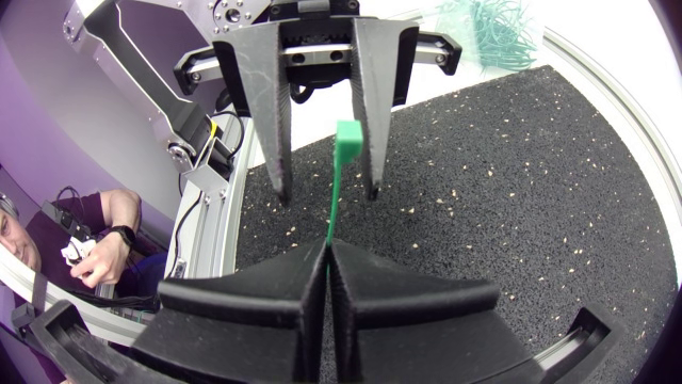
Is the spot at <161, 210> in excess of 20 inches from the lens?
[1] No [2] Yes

2

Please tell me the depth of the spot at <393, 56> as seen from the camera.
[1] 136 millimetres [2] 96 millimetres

2

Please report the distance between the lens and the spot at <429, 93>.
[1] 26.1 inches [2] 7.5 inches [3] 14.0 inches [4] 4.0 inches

3

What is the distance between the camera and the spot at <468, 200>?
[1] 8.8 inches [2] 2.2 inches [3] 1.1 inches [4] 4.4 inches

1

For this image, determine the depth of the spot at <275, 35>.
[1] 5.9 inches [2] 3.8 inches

2

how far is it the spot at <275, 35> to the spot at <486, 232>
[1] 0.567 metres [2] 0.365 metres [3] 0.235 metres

3

